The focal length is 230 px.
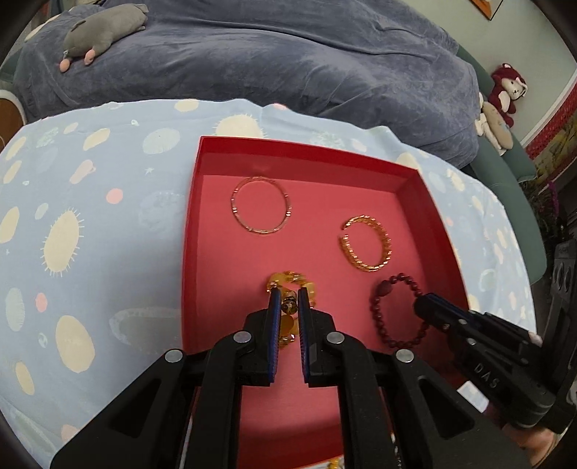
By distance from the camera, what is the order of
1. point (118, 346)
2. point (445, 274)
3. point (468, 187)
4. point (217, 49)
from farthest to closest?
point (217, 49), point (468, 187), point (445, 274), point (118, 346)

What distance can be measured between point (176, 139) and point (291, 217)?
0.520 feet

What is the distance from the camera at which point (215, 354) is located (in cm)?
6.8

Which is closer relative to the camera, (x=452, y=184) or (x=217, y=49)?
(x=452, y=184)

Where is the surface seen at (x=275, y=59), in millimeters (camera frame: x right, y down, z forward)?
(-41, -541, 539)

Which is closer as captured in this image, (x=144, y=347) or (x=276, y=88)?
(x=144, y=347)

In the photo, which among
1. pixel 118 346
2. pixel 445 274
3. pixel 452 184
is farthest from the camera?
pixel 452 184

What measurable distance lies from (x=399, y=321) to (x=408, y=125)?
82.7cm

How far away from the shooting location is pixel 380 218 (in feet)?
0.78

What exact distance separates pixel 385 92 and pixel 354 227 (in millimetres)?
735

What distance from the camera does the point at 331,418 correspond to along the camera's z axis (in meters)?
0.13

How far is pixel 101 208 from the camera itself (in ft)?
0.51

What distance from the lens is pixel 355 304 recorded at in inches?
7.18

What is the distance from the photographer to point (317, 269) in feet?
0.62

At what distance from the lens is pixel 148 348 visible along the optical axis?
122mm

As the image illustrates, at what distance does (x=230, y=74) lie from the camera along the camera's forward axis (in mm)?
532

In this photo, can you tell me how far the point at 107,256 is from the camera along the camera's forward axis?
140mm

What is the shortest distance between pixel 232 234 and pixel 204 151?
0.250 feet

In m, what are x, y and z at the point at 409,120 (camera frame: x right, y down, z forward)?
(0.474, -0.448, 0.708)

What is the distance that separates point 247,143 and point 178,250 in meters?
0.10

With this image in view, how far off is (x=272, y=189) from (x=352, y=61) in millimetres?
888

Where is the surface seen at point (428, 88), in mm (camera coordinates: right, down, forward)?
(668, -699, 749)
